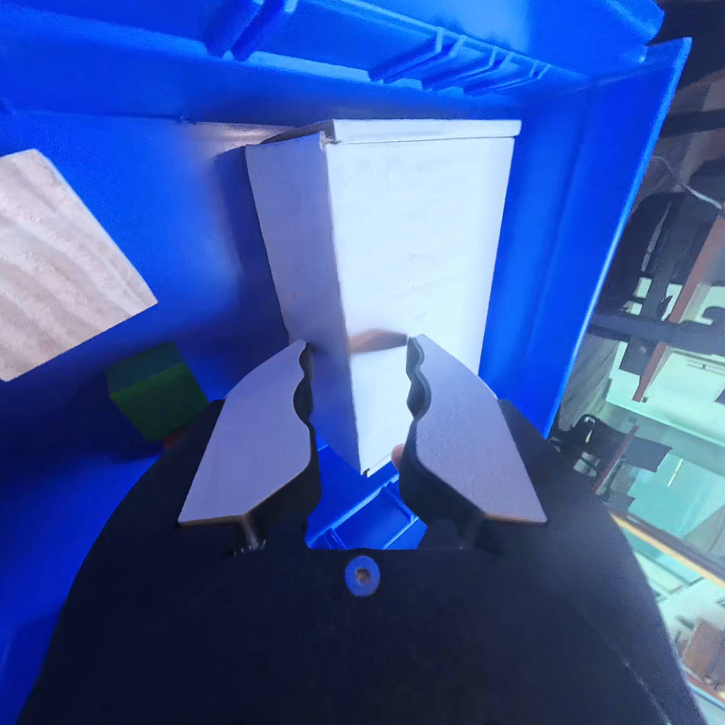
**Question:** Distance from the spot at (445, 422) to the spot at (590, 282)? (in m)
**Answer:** 0.121 meters

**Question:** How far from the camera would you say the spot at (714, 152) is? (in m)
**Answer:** 2.194 meters

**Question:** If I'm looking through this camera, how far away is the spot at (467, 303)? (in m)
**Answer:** 0.166 meters

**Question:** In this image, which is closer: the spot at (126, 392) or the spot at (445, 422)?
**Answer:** The spot at (445, 422)

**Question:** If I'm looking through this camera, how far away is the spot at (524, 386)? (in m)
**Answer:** 0.194 meters

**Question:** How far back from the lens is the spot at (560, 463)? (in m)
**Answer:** 0.072 meters

